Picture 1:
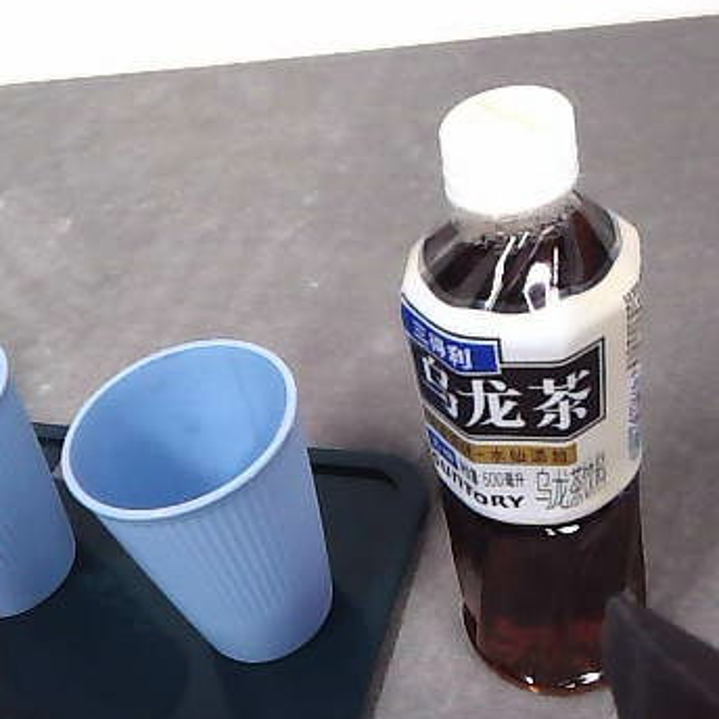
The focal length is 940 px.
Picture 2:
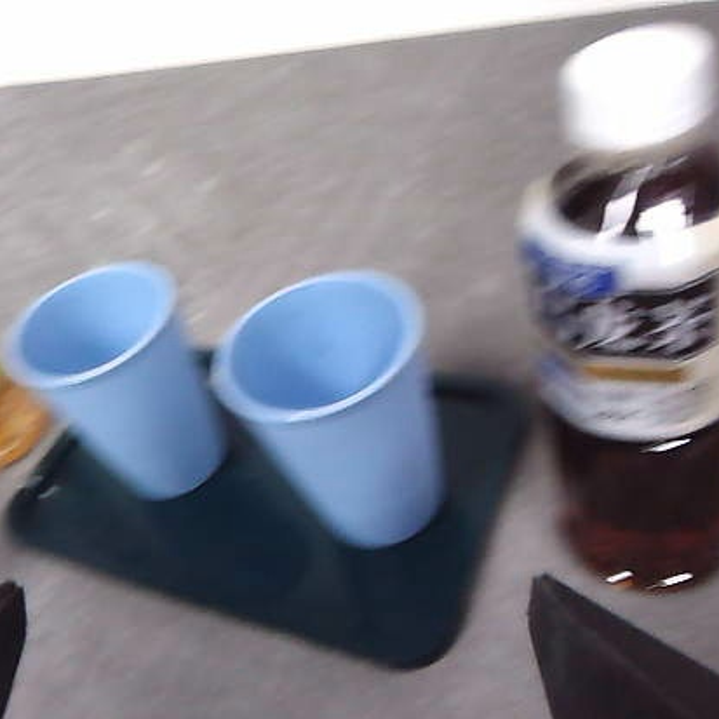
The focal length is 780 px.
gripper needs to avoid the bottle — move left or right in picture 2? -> Left
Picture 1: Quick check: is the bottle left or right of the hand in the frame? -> Right
